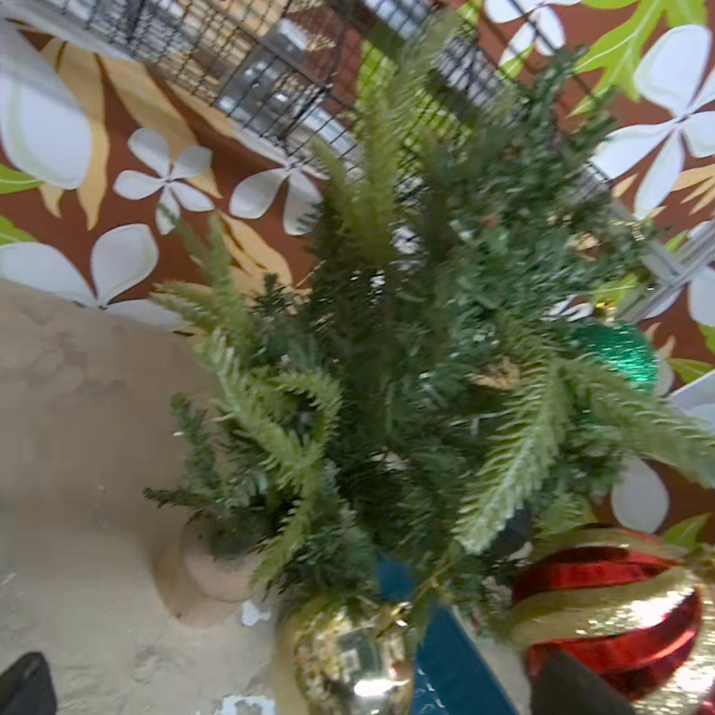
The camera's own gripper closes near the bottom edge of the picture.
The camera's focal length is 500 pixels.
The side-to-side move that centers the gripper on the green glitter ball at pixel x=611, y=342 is 16.1 cm right.
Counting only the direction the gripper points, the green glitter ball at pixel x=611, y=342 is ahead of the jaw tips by 17.7 cm.
